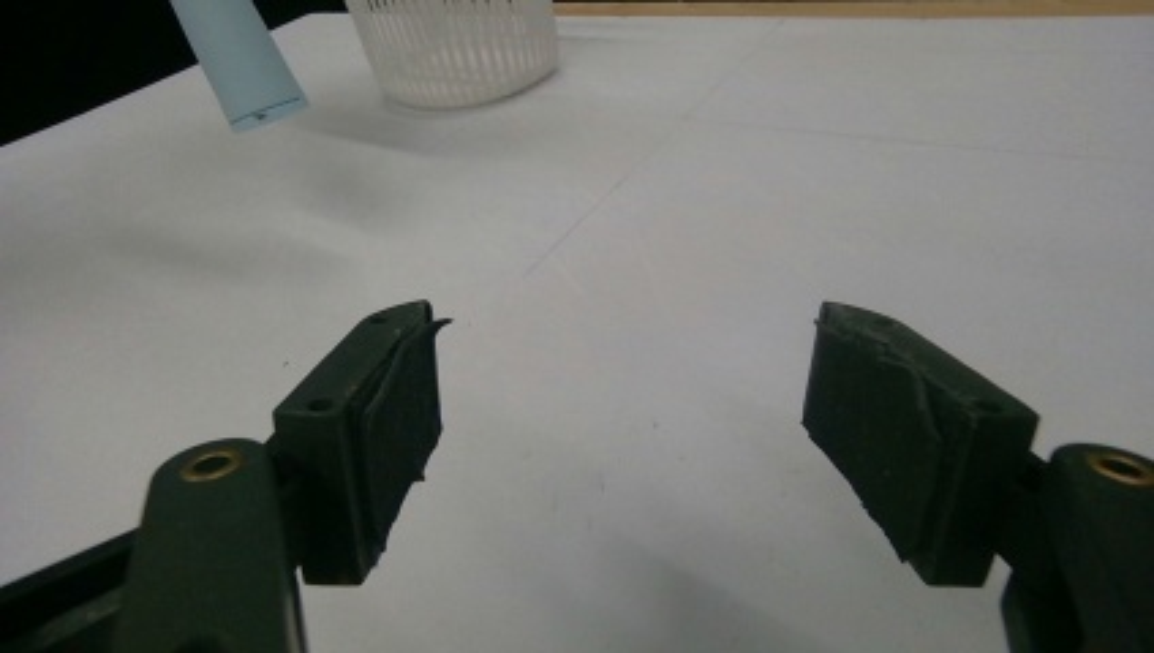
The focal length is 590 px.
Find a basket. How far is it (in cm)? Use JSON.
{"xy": [455, 50], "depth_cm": 32.8}
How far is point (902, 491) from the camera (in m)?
0.078
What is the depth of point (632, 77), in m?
0.344
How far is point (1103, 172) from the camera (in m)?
0.205
